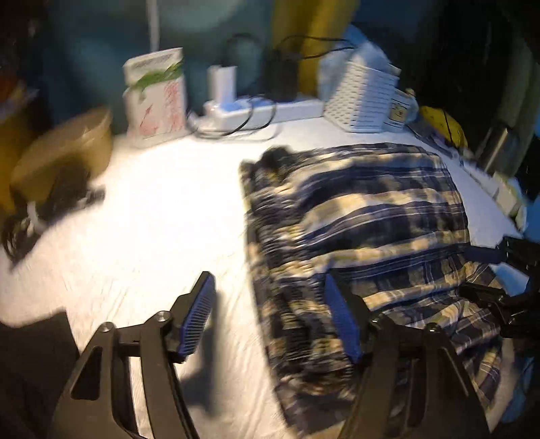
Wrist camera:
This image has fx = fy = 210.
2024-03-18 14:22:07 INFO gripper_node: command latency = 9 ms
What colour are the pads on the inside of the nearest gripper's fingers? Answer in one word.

Blue

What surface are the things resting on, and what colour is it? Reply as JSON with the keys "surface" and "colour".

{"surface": "table", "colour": "white"}

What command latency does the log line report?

The log line reports a command latency of 9 ms.

Can you tell how far the point at (x=199, y=88) is from the camera?

Around 26 cm.

What's the range from the camera to the point at (x=261, y=170)?

Around 17 cm.

Estimate the distance between the camera and the point near (x=152, y=216).

Around 16 cm.

Say the depth of the point at (x=163, y=247).

Around 14 cm.

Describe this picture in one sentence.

A gripper with blue-padded fingers reaches towards a crumpled striped cloth on a white table, with a white basket, cables and other items around the edges.

